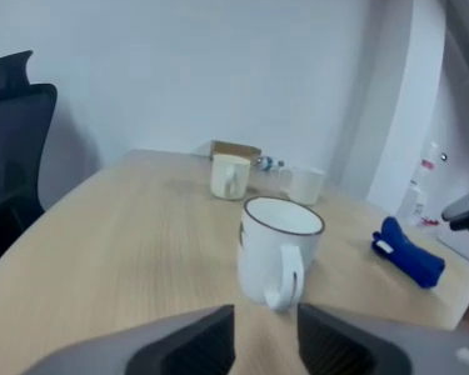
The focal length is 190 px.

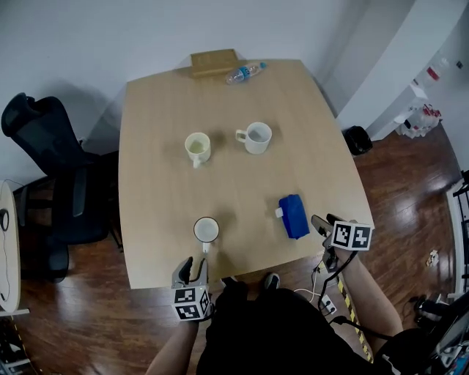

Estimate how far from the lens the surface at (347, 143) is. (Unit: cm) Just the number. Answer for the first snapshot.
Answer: 108.5
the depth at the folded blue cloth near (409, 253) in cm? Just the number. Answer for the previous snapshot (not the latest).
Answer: 22.9
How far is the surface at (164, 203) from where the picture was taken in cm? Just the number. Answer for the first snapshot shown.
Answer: 35.9
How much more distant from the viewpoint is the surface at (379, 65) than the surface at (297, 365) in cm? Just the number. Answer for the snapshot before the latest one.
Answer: 78.9
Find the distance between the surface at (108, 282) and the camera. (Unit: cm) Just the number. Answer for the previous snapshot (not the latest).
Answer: 16.2
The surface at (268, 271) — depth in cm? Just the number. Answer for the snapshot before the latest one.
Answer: 15.6
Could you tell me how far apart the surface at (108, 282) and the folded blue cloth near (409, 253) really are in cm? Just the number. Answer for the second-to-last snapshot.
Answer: 43.8
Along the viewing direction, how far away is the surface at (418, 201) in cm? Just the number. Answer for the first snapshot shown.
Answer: 111.8
